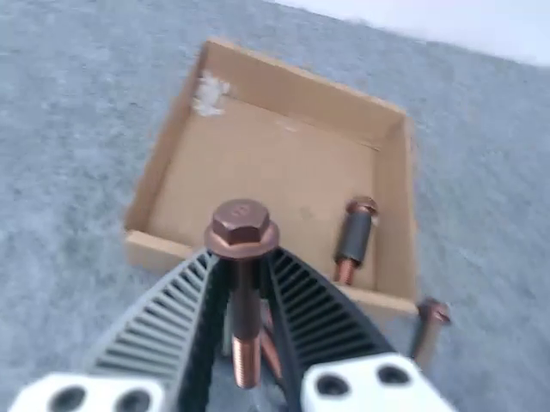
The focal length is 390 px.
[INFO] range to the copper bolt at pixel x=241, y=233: 0.110 meters
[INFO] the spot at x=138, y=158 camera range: 0.247 meters
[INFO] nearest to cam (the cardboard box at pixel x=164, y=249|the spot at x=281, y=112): the cardboard box at pixel x=164, y=249
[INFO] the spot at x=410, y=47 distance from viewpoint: 0.410 meters
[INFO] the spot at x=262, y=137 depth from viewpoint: 0.281 meters
